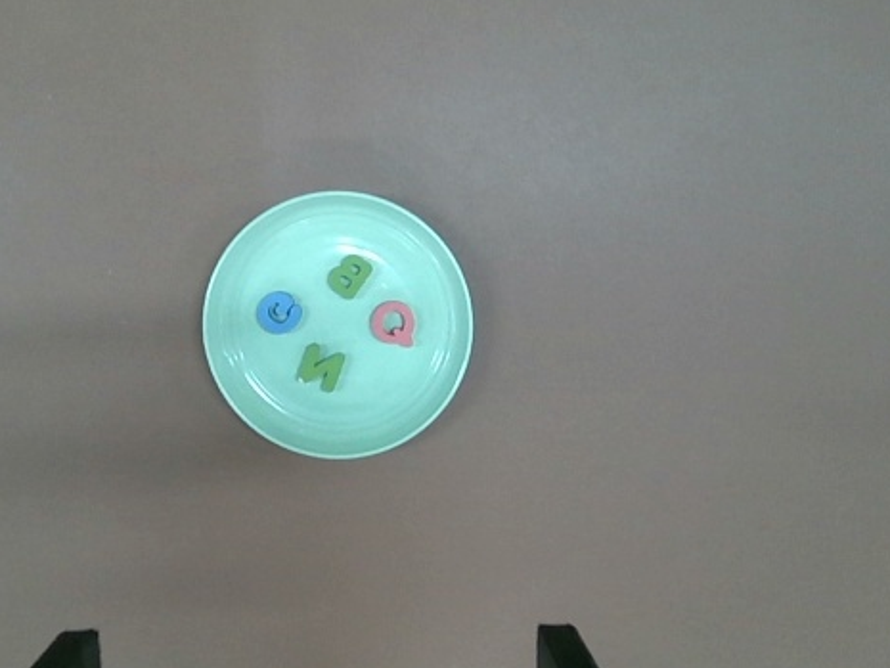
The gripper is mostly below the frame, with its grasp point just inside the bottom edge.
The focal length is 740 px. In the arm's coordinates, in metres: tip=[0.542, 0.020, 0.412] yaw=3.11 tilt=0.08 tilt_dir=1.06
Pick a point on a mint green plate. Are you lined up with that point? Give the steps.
Mint green plate: at (335, 314)
Where the gripper would land: (367, 349)
Error right in the image ~ -0.024 m
Error up in the image ~ 0.027 m
Image right, in the arm's axes = (cos(yaw), sin(yaw)) = (cos(3.11), sin(3.11)) = (-1.000, 0.032)
Image up, in the arm's axes = (-sin(yaw), cos(yaw)) = (-0.032, -1.000)
Move = error right * image right + error up * image up = -0.024 * (-1.000, 0.032) + 0.027 * (-0.032, -1.000) = (0.023, -0.028) m
New position = tip + move = (0.542, 0.020) + (0.023, -0.028) = (0.565, -0.008) m
Length of the move = sqrt(0.023**2 + (-0.028)**2) = 0.036 m
Lined up (within 0.02 m)? 0.036 >= 0.02, so no
